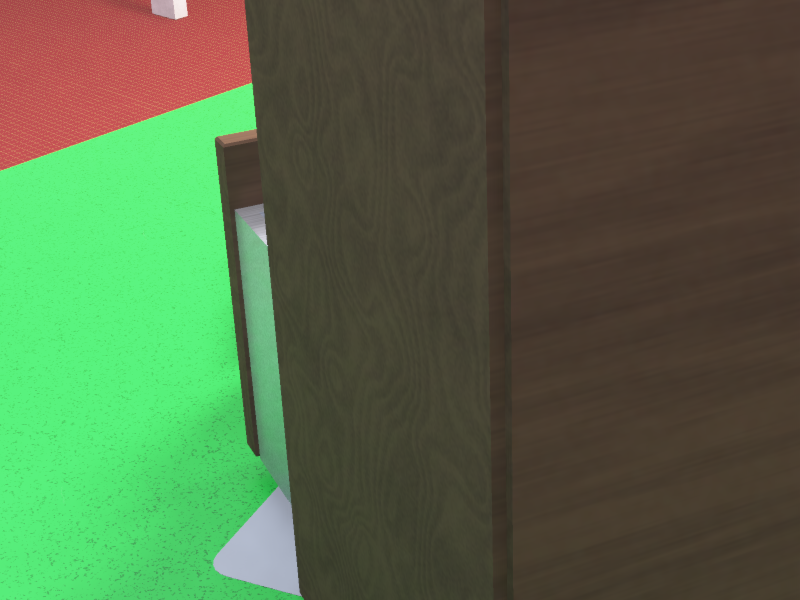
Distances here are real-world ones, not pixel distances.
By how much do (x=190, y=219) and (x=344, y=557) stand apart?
44.8cm

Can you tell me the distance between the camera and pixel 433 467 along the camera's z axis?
0.407 metres

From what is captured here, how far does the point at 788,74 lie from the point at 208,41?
127.15 inches

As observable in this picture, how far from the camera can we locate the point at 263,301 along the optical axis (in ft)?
1.939

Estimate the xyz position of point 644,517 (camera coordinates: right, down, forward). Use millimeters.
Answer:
(67, 59, 394)

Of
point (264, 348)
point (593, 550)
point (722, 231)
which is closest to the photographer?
point (722, 231)

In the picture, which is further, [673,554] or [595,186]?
[673,554]

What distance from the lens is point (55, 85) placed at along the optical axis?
323.4 cm

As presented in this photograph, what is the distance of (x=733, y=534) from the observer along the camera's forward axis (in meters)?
0.412

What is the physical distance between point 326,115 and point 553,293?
10.9 cm

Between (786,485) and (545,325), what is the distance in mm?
107

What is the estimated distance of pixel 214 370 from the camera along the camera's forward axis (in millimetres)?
748

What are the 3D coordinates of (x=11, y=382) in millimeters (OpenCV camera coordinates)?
(-201, 43, 746)

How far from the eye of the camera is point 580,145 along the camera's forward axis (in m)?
0.334

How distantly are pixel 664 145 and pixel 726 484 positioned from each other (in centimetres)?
10.9

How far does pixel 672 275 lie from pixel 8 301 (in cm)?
55.1

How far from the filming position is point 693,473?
15.53 inches

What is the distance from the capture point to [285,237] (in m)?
0.490

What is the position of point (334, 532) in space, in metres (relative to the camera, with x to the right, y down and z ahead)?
(-0.023, 0.083, 0.517)

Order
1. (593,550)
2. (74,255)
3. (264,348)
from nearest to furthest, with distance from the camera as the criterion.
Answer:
(593,550), (264,348), (74,255)

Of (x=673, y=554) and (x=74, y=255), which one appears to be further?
(x=74, y=255)

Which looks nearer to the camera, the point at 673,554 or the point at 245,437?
the point at 673,554

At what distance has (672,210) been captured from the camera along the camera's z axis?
35.4 cm
